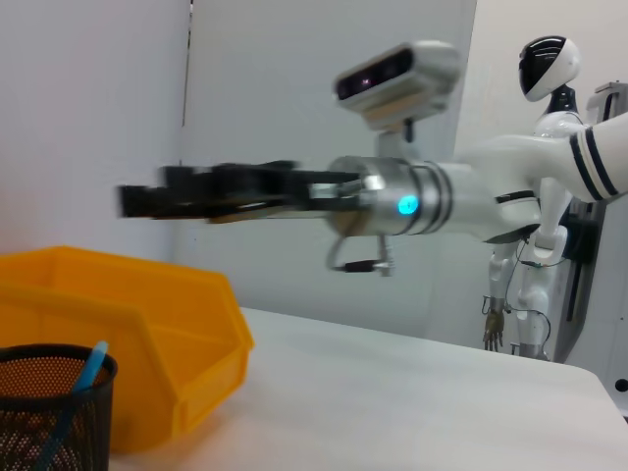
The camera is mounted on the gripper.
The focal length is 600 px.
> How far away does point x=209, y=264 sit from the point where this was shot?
94.8 centimeters.
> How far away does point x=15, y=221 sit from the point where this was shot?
57.4 centimeters.
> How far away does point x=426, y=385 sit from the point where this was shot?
66.1 centimeters.
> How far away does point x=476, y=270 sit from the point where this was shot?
247.5 centimeters.
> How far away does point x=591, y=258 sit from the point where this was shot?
193.5 centimeters.
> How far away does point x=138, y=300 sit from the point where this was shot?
57.2 centimeters.
